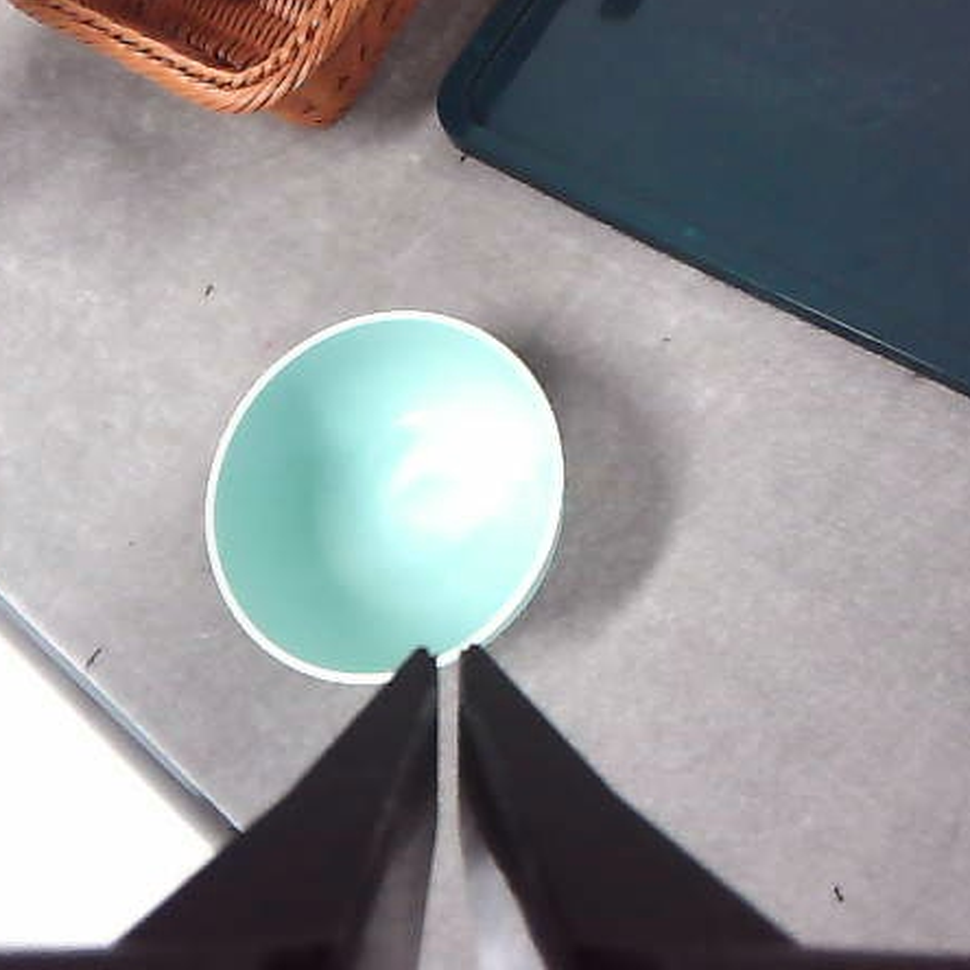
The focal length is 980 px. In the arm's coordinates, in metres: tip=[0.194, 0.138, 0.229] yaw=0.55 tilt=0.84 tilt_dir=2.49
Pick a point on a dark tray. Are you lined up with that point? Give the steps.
Dark tray: at (818, 127)
Where the gripper would land if lowered straight down: (689, 786)
Error right in the image ≈ 0.064 m
Error up in the image ≈ 0.220 m
Image right, in the arm's axes = (cos(yaw), sin(yaw)) = (cos(0.55), sin(0.55)) = (0.853, 0.523)
Image up, in the arm's axes = (-sin(yaw), cos(yaw)) = (-0.523, 0.853)
Move = error right · image right + error up · image up = 0.064 · (0.853, 0.523) + 0.220 · (-0.523, 0.853) = (-0.060, 0.221) m
New position = tip + move = (0.194, 0.138) + (-0.060, 0.221) = (0.134, 0.359) m
Length of the move = √((-0.060)² + 0.221²) = 0.229 m
Lined up (within 0.02 m)? 0.229 ≥ 0.02, so no
